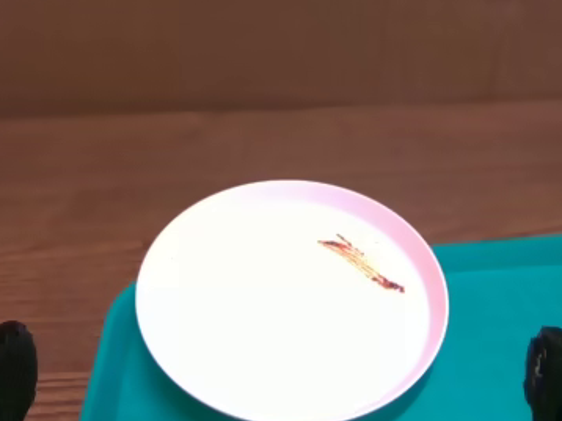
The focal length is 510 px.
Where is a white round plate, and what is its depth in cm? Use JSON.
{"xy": [295, 340], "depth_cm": 30.3}
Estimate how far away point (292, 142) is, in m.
0.541
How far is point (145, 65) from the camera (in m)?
0.591
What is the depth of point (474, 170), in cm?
48.6
